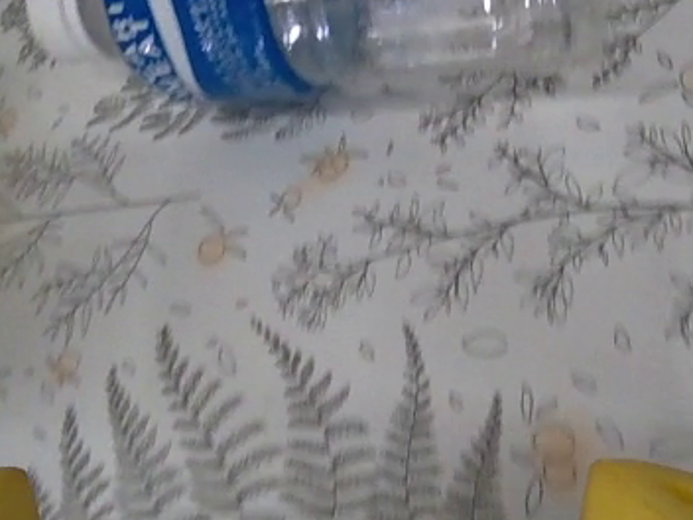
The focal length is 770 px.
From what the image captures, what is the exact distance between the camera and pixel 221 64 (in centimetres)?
18.6

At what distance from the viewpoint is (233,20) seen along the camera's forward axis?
176mm

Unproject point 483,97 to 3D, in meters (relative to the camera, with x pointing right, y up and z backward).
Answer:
(0.036, 0.044, -0.206)

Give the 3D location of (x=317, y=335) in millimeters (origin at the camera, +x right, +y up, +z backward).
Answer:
(-8, -20, -204)

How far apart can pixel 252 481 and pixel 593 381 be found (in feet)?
0.286

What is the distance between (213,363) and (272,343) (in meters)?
0.018

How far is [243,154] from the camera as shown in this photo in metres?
0.229

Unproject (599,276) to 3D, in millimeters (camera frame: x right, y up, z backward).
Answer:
(59, -4, -183)

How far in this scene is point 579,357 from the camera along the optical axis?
180 millimetres

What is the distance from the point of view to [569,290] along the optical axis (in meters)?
0.185

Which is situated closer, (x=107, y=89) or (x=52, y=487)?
(x=52, y=487)

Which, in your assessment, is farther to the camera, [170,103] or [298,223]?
[170,103]

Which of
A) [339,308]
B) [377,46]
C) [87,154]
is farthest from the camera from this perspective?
[87,154]

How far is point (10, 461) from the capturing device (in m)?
0.227

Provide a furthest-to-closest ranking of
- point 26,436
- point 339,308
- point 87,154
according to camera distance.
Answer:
point 87,154
point 26,436
point 339,308

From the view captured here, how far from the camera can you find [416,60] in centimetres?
17.9

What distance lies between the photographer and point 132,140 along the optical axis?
0.807ft

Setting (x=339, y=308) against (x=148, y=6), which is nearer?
(x=148, y=6)

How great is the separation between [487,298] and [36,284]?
0.144 metres

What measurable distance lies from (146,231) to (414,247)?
0.085 m

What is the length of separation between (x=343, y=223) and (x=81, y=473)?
0.102m

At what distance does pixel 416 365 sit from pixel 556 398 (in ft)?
0.110

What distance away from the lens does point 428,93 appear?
0.697 ft
